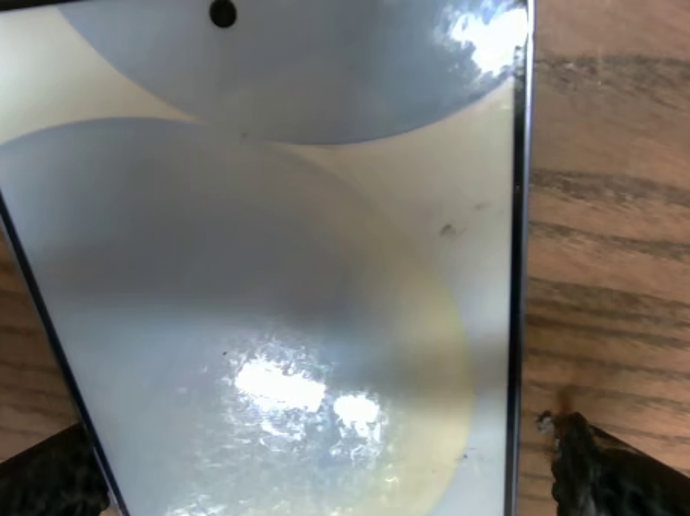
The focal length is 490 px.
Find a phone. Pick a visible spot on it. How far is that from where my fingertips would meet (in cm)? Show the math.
Where the fingertips would meet: at (331, 446), depth ≈ 9.5 cm
Phone: at (252, 157), depth ≈ 7.3 cm
Forward = object depth - fingertip depth = 7.3 - 9.5 = -2.2 cm
Right of the fingertips ≈ -1.1 cm
Down from the fingertips ≈ -5.1 cm
Distance = sqrt(forward^2 + right^2 + down^2) = sqrt((-2.2)^2 + (-1.1)^2 + (-5.1)^2) = 5.7 cm
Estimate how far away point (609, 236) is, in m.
0.082
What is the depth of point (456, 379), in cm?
9.1
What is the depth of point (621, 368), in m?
0.092
